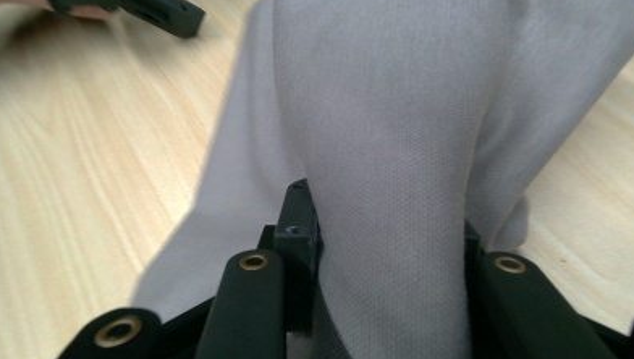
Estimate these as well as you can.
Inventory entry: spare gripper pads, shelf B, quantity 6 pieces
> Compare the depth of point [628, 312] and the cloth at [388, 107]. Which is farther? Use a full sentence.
When point [628, 312] and the cloth at [388, 107] are compared by camera distance, the farther is point [628, 312].
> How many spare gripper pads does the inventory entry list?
The entry lists 6 pieces.
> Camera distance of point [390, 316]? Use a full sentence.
From where the picture was taken, point [390, 316] is about 71 mm away.
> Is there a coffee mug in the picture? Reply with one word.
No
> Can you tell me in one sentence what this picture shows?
A black gripper is holding a piece of grey fabric above a light wood-grain surface, with another dark device partly visible at the top left.
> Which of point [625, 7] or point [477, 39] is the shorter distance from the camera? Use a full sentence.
Of the two, point [625, 7] and point [477, 39], the one nearest the camera is point [477, 39].
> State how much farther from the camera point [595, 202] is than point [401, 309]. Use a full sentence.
Along the depth axis, point [595, 202] lies beyond point [401, 309] by 63 mm.
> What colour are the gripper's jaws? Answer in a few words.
Black
